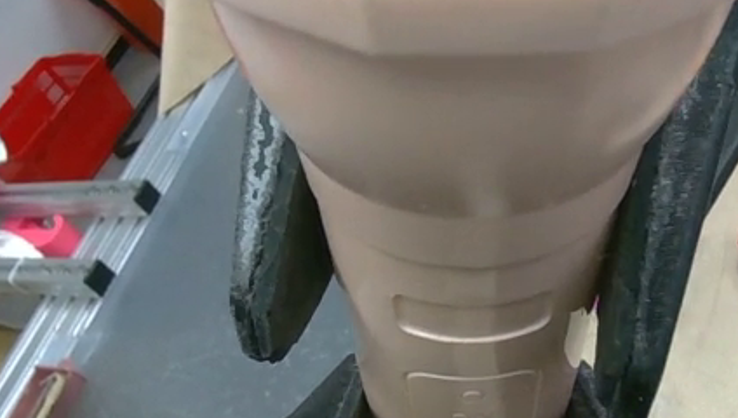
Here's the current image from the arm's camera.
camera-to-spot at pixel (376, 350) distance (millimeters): 99
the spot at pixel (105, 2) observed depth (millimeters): 2351
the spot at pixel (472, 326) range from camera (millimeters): 86
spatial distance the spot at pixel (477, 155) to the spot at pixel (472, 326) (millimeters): 29
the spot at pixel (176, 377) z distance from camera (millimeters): 695
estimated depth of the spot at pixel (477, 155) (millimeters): 64
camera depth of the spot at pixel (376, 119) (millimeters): 63
